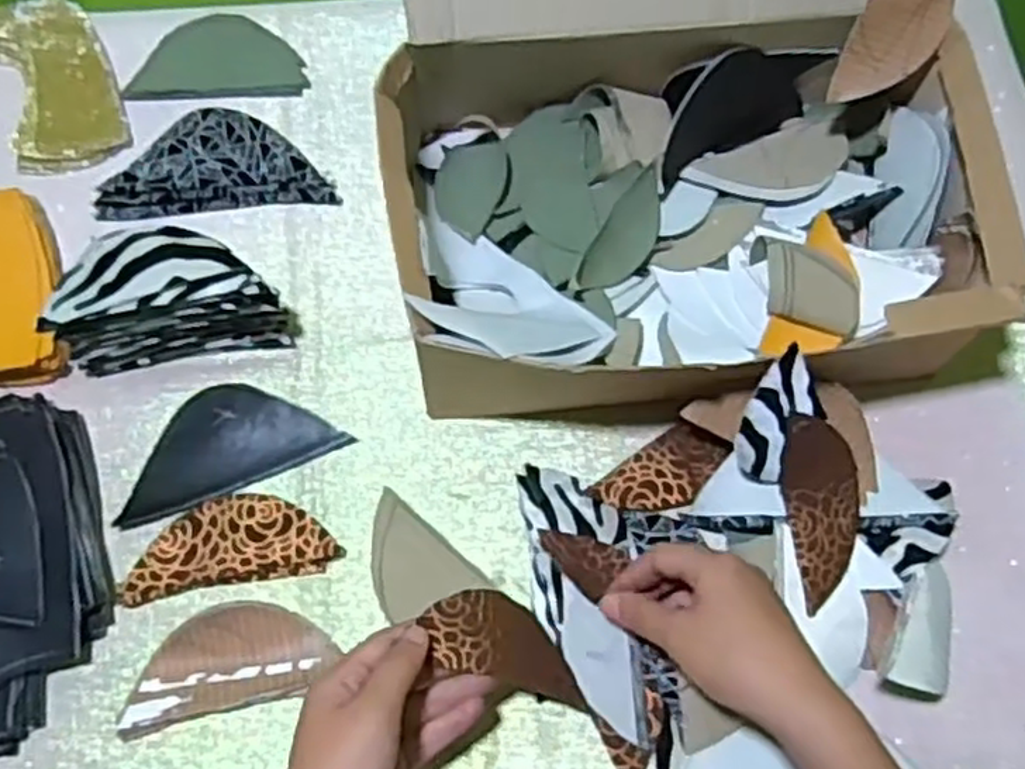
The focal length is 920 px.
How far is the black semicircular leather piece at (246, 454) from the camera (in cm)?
53.9
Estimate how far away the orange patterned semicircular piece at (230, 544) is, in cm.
51.5
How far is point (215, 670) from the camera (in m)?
0.49
